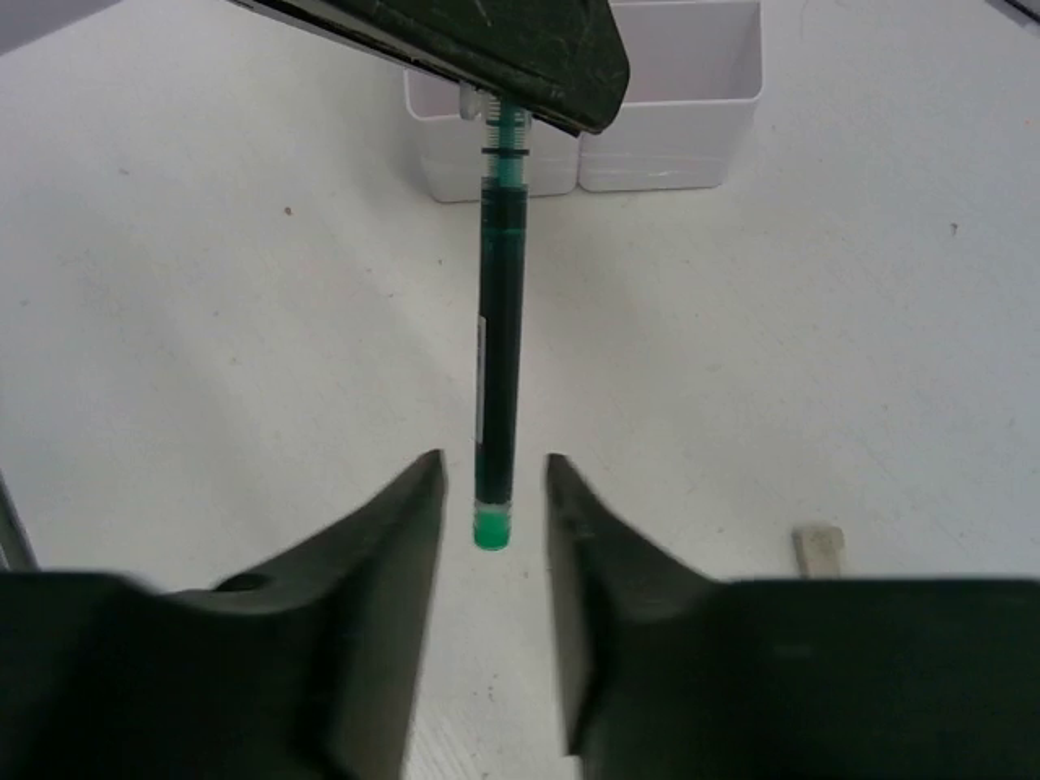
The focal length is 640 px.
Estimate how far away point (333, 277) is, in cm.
37.9
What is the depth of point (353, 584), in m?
0.07
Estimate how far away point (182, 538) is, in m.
0.32
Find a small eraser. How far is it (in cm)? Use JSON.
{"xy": [818, 543], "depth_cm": 30.4}
